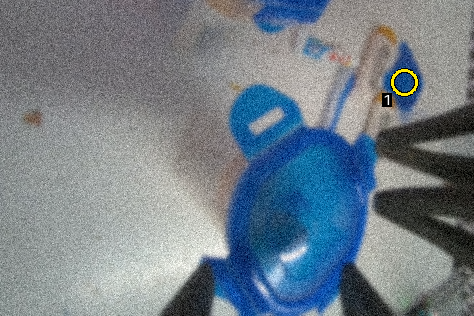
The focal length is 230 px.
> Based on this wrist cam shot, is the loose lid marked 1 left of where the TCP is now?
no
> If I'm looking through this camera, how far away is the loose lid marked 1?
Roughly 408 millimetres from the viewpoint.
